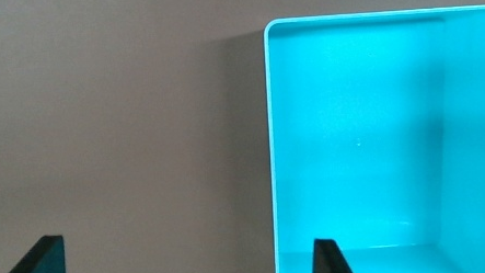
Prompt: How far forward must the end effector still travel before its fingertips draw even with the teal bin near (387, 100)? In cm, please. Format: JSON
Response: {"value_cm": 36.4}

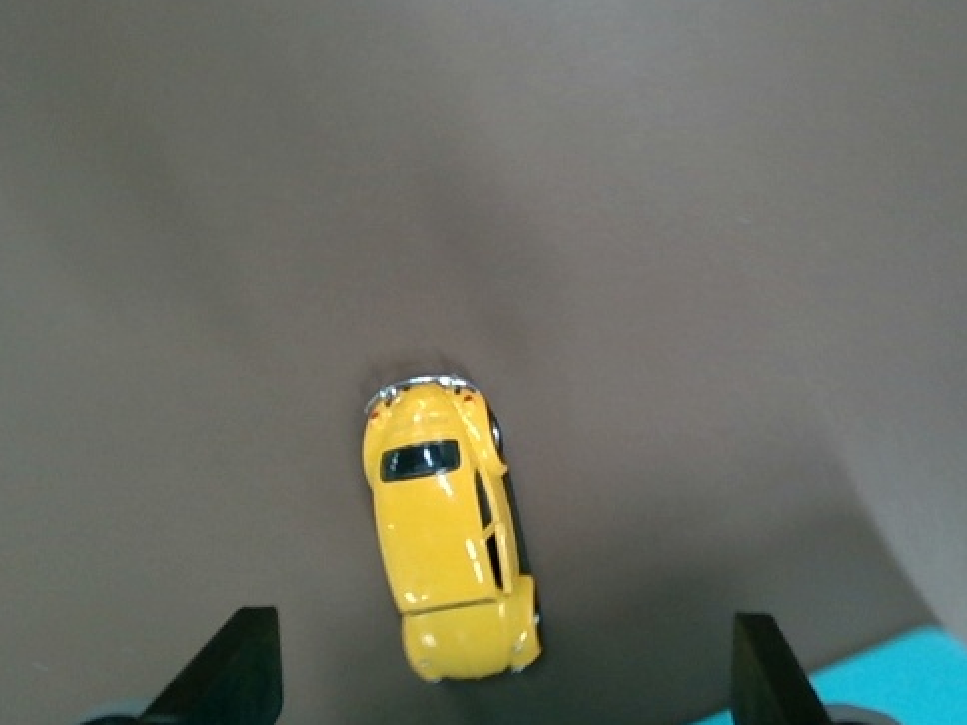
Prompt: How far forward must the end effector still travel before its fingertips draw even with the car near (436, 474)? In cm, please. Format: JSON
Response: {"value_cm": 7.6}

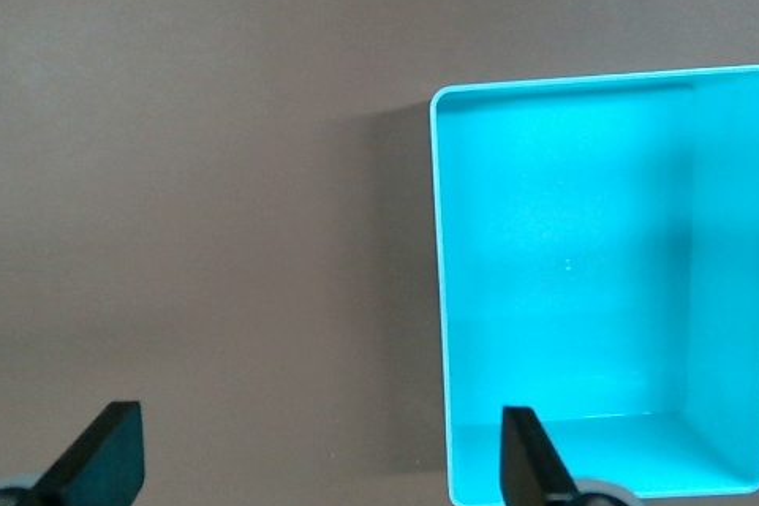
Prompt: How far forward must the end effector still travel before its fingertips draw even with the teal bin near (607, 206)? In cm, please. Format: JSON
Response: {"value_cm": 35.9}

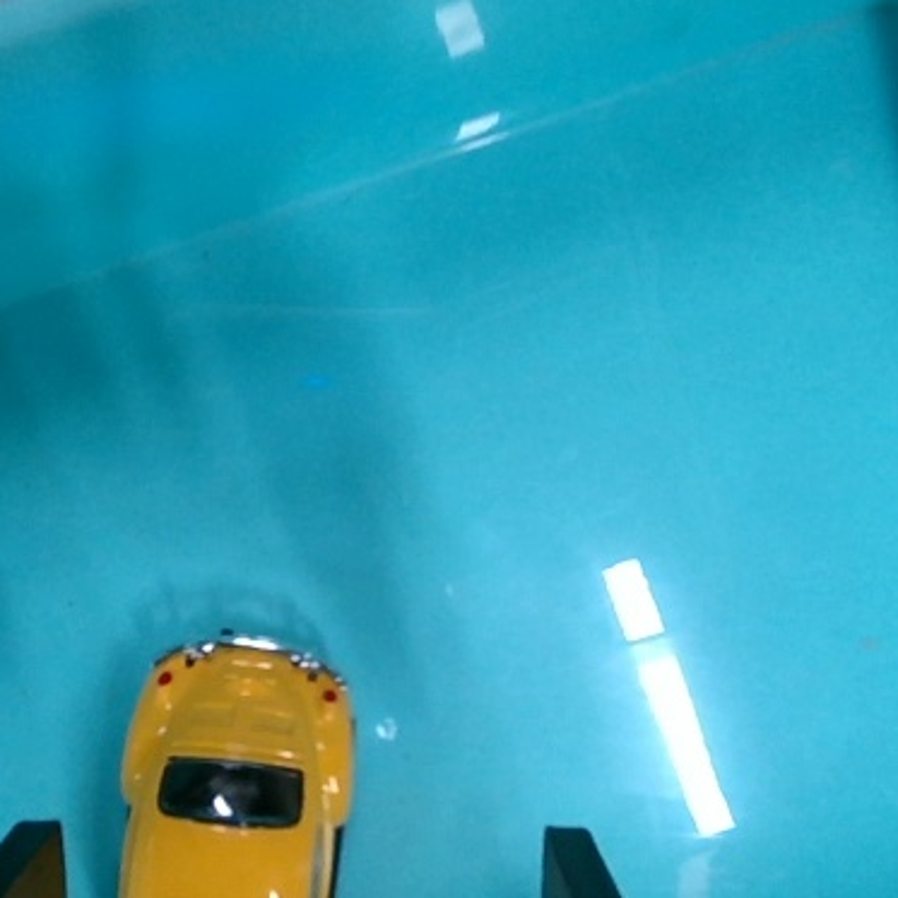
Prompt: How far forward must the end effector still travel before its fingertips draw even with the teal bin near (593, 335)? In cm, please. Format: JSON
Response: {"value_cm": 3.7}

